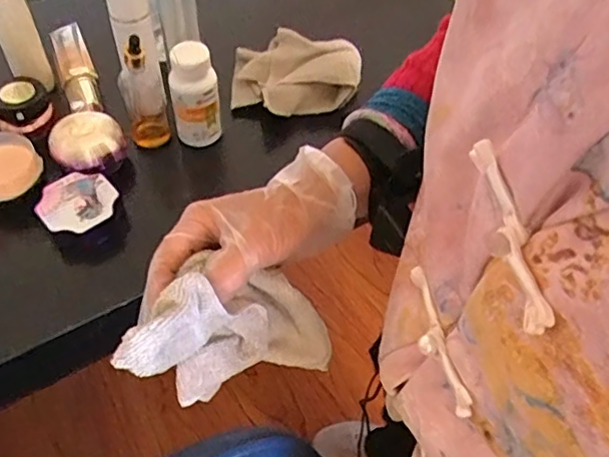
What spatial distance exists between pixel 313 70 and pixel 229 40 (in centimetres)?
41.4

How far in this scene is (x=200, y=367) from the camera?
368mm

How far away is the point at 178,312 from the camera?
12.23 inches

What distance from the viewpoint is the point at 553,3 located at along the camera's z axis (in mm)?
240

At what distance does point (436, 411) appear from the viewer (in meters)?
0.317

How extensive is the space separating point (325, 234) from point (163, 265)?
0.347ft

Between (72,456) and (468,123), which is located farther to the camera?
(72,456)

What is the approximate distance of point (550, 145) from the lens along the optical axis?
0.202 metres

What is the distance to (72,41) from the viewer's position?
0.749 metres

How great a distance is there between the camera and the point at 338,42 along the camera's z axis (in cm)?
73.8

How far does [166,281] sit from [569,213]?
0.221 m

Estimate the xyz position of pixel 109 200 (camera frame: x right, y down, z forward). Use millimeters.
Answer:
(-195, -28, 579)

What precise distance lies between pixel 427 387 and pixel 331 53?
1.667ft

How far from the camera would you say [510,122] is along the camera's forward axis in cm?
25.3

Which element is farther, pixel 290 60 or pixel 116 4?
pixel 290 60

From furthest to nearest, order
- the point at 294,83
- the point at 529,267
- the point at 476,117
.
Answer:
the point at 294,83 > the point at 476,117 > the point at 529,267

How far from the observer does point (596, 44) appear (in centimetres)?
18.8

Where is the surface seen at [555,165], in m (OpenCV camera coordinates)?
(0.087, -0.022, 0.201)

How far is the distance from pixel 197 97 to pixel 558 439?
1.633ft

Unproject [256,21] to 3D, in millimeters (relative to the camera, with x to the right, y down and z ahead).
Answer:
(-89, -387, 1085)

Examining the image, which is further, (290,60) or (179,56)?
(290,60)

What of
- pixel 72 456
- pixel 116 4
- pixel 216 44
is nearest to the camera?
pixel 116 4

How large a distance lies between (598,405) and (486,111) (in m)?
0.132
